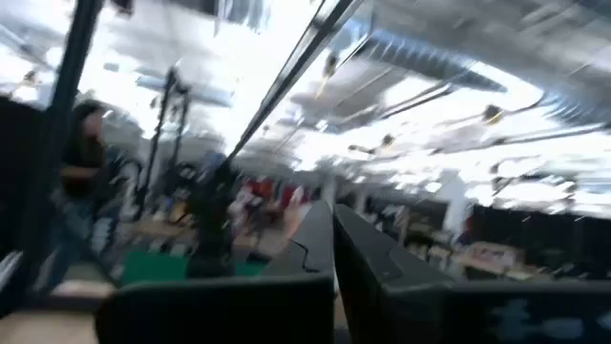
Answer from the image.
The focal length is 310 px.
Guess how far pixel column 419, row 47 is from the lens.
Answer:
2719 mm.
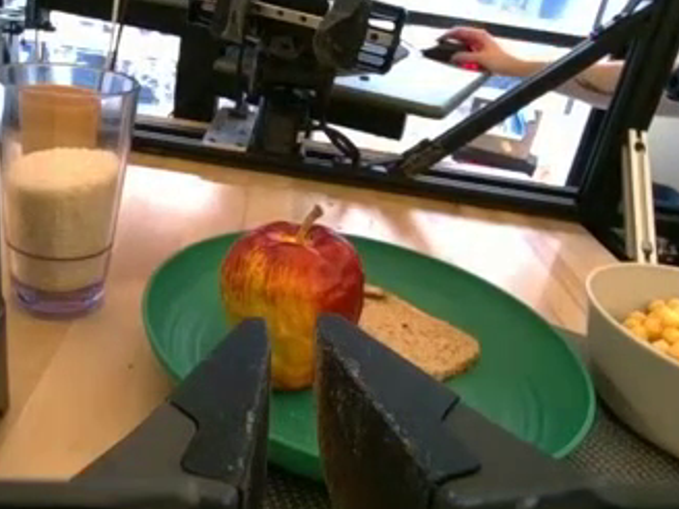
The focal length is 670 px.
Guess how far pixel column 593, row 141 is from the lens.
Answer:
859 mm.
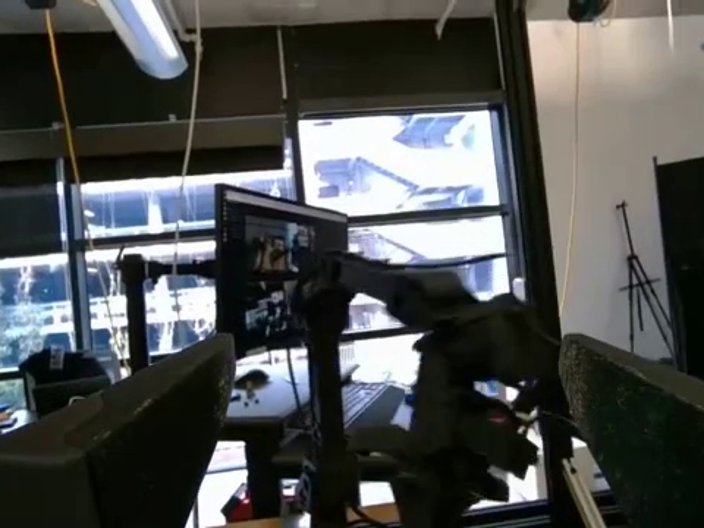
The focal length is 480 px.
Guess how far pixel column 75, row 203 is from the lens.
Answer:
3329 mm.
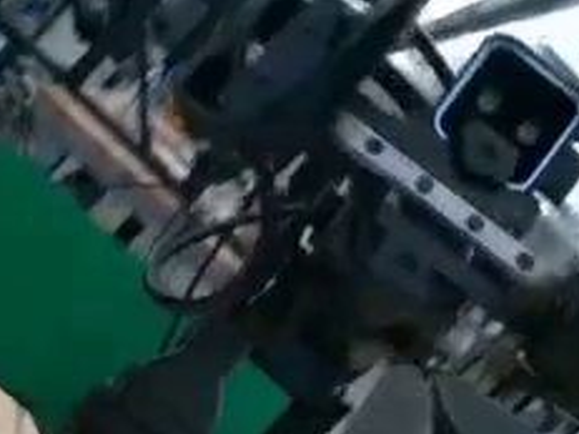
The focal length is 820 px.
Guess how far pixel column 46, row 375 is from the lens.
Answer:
1717 mm.
